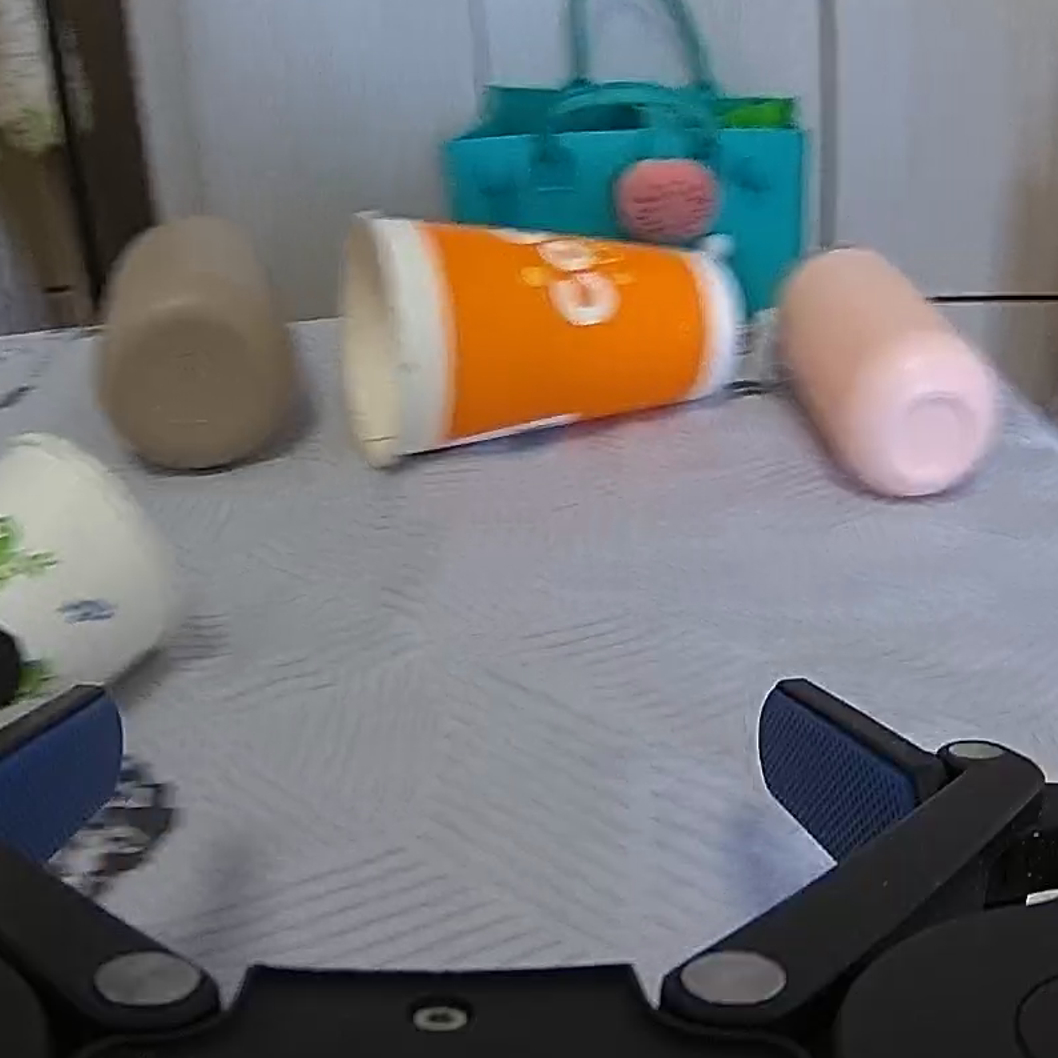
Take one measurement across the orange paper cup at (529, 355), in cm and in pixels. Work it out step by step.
Physical span ≈ 15.3 cm
Opposite edges: (343, 336), (734, 377)
Span in the image = √((734 - 343)² + (377 - 336)²) = 393 px
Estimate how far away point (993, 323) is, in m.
1.023
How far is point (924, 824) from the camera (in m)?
0.074
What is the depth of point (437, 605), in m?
0.279
